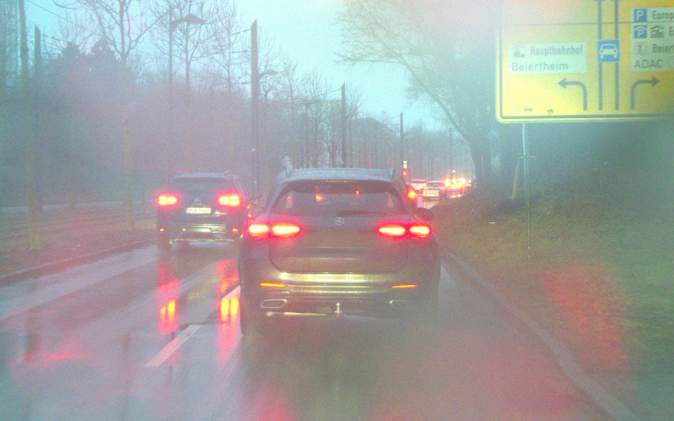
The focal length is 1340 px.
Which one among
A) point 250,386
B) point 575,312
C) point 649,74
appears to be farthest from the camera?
point 649,74

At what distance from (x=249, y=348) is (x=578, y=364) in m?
2.76

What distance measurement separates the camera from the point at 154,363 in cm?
1118

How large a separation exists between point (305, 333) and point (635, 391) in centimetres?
292

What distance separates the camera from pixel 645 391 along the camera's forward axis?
9.85 metres

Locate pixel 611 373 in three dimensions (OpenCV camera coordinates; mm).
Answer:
(2150, 1266, 10484)

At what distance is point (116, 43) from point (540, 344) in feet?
81.4

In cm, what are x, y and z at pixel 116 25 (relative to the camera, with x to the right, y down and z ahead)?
(-551, -460, 3348)

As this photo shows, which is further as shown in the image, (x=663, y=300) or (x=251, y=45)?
(x=251, y=45)

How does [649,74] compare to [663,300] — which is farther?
[649,74]

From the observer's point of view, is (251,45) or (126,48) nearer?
(251,45)

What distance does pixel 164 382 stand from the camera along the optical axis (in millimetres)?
11134

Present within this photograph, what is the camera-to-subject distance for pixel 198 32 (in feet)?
144

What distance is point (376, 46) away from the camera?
68.4 feet

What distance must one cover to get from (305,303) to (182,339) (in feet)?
3.59

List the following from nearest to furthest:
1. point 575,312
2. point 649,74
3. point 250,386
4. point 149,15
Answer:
point 250,386 → point 575,312 → point 649,74 → point 149,15

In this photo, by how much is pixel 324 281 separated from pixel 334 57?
1000 cm

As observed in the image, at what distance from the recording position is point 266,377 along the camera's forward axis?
11.3 m

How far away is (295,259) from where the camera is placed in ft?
37.7

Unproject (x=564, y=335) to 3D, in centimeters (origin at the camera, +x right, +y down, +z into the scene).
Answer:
(207, 114, 1221)

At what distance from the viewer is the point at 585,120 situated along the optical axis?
20.7 metres

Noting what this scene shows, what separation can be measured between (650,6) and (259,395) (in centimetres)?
1156

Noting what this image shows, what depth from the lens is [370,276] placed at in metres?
11.5
